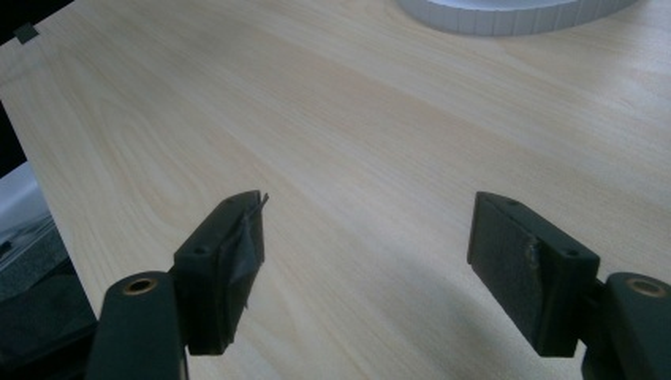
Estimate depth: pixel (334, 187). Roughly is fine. approximately 17 cm
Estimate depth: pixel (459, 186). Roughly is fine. approximately 16 cm
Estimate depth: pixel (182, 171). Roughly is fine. approximately 20 cm
